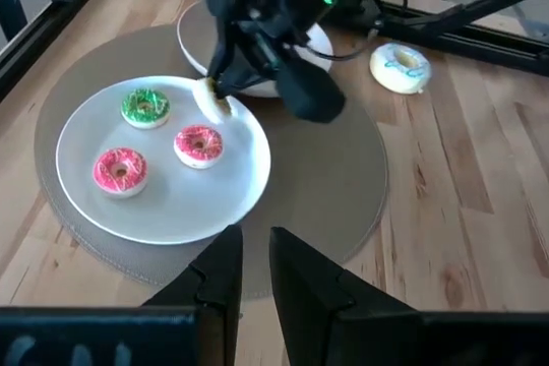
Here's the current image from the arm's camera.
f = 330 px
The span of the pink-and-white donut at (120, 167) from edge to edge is five centimetres.
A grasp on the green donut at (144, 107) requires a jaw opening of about five centimetres.
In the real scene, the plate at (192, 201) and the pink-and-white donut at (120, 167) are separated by eight centimetres, point to point.
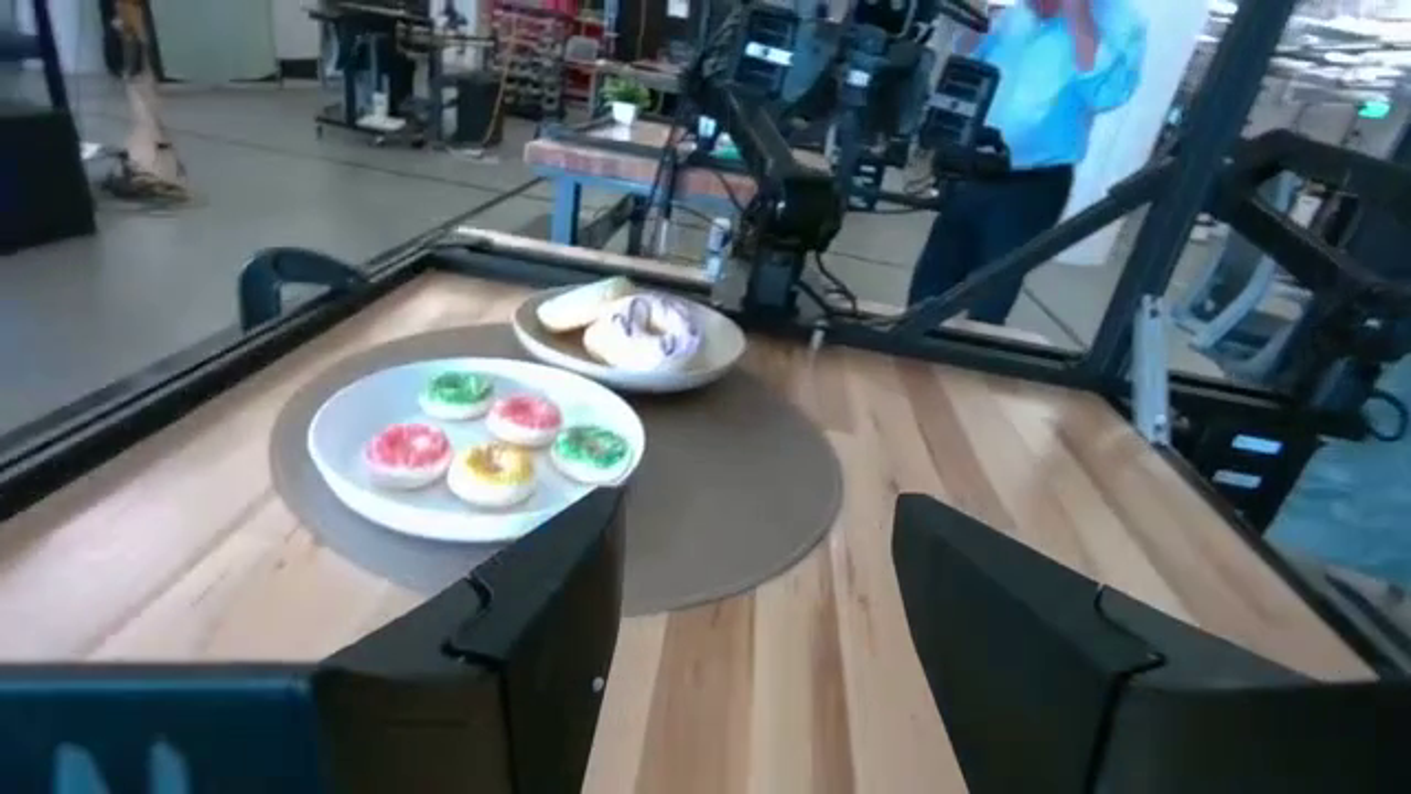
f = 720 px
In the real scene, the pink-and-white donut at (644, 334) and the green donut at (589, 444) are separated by fourteen centimetres, point to point.
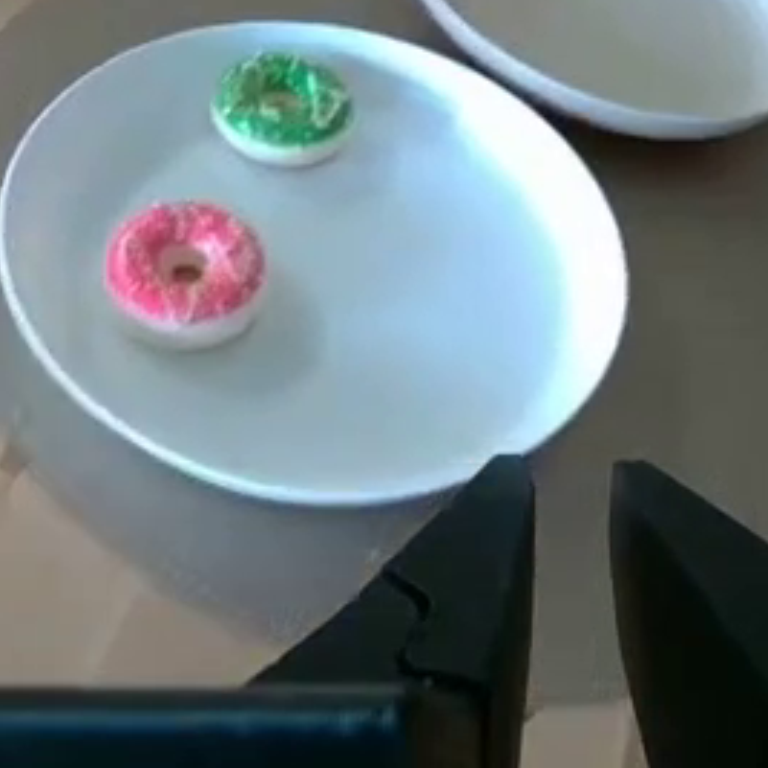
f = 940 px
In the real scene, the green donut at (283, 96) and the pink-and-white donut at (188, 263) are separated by eight centimetres, point to point.
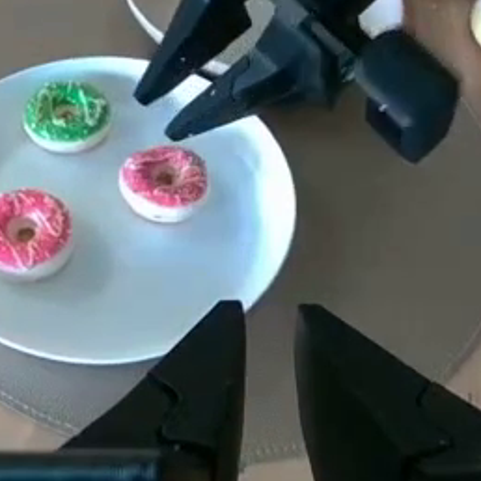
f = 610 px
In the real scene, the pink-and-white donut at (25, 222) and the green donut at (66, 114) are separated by eight centimetres, point to point.
